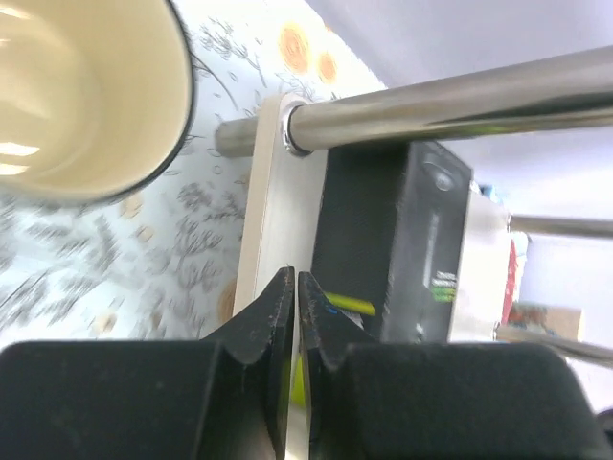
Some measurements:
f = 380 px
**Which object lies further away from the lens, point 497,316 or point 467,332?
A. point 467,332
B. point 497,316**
B

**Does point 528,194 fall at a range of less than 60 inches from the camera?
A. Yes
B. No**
A

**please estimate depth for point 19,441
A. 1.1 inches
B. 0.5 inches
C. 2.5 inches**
A

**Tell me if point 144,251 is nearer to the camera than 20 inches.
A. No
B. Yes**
B

